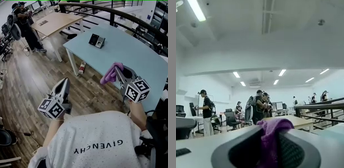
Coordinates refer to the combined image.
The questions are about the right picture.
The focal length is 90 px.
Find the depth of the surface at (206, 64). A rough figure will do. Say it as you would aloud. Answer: two hundred forty-six centimetres
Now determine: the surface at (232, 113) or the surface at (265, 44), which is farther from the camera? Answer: the surface at (232, 113)
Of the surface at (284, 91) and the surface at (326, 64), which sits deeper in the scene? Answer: the surface at (284, 91)
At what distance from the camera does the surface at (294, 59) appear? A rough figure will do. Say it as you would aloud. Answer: two hundred forty-six centimetres
